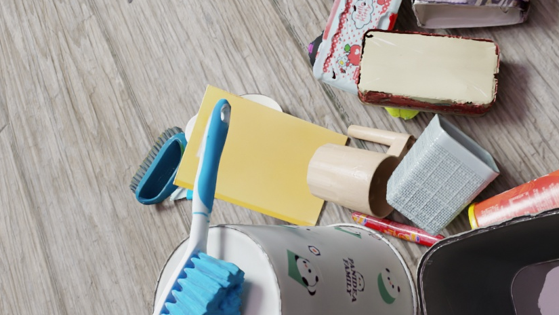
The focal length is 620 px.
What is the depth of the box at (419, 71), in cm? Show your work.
Opposite edges: (359, 66), (498, 79)
True size ~ 17.0 cm
Apparent size = sqrt((498 - 359)**2 + (79 - 66)**2) = 140 px
Depth = focal length * true size / apparent size = 620 * 17.0 / 140 = 75.3 cm
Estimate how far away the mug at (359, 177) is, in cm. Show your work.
Opposite edges: (306, 182), (393, 209)
True size ~ 12.2 cm
Apparent size = sqrt((393 - 306)**2 + (209 - 182)**2) = 91 px
Depth = focal length * true size / apparent size = 620 * 12.2 / 91 = 83.1 cm
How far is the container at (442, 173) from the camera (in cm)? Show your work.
Opposite edges: (472, 138), (409, 220)
True size ~ 12.4 cm
Apparent size = sqrt((472 - 409)**2 + (220 - 138)**2) = 103 px
Depth = focal length * true size / apparent size = 620 * 12.4 / 103 = 74.6 cm
